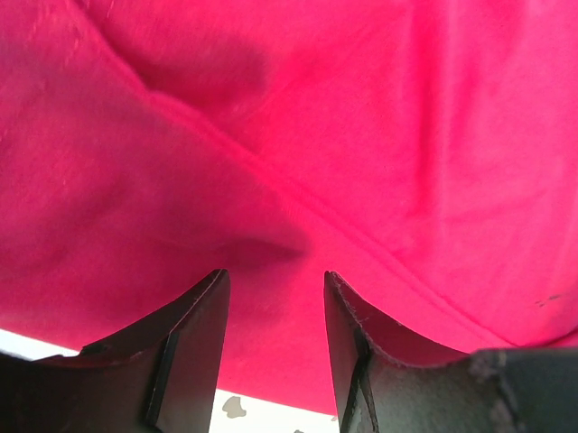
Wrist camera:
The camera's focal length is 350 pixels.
Prompt: Who is nearer to the camera, pixel (x=499, y=65) or pixel (x=222, y=331)?
A. pixel (x=499, y=65)
B. pixel (x=222, y=331)
Response: B.

Prompt: Let me check the distance from pixel (x=324, y=269) to pixel (x=523, y=223).
A. 0.147 m
B. 0.091 m
C. 0.056 m
Response: A.

Prompt: Which sits closer to the camera, pixel (x=324, y=269) or pixel (x=523, y=223), in this frame?
A. pixel (x=324, y=269)
B. pixel (x=523, y=223)
Response: A.

Prompt: From this vantage point, how far off is pixel (x=71, y=50)?
A. 0.064 m
B. 0.099 m
Response: B.

Prompt: distance from camera to pixel (x=327, y=413)?
A. 0.146 m
B. 0.219 m
Response: B.

Prompt: dist pixel (x=71, y=50) to pixel (x=499, y=65)?
A. 0.181 m
B. 0.325 m
Response: A.

Prompt: Tell me if pixel (x=241, y=370) is nearer to the camera than 0.3 m.
A. Yes
B. No
Response: A.

